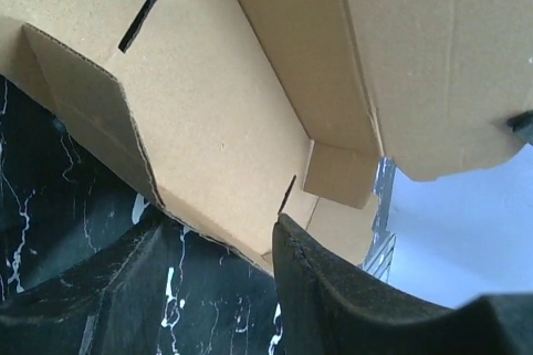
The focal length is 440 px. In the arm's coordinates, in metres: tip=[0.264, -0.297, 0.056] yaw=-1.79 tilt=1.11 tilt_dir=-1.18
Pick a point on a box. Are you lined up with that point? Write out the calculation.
Box: at (238, 50)
Spot straight below the gripper: (130, 197)
Gap right in the image ~ 0.066 m
Gap up in the image ~ 0.053 m
Image right, in the arm's axes = (cos(yaw), sin(yaw)) = (cos(-1.79), sin(-1.79)) = (-0.217, -0.976)
Image up, in the arm's axes = (-sin(yaw), cos(yaw)) = (0.976, -0.217)
Move = gap right * image right + gap up * image up = 0.066 * (-0.217, -0.976) + 0.053 * (0.976, -0.217) = (0.037, -0.076) m
Target = tip + move = (0.264, -0.297) + (0.037, -0.076) = (0.301, -0.373) m
Distance to move = sqrt(0.037**2 + (-0.076)**2) = 0.085 m
Lined up (within 0.02 m)? 0.085 >= 0.02, so no
